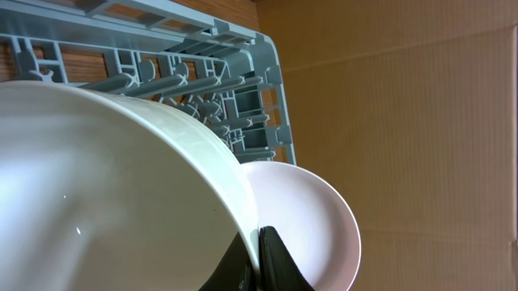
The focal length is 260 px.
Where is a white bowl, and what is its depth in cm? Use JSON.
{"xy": [303, 207], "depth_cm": 27.9}
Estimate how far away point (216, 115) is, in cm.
38.3
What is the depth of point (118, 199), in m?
0.136
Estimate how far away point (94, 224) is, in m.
0.133
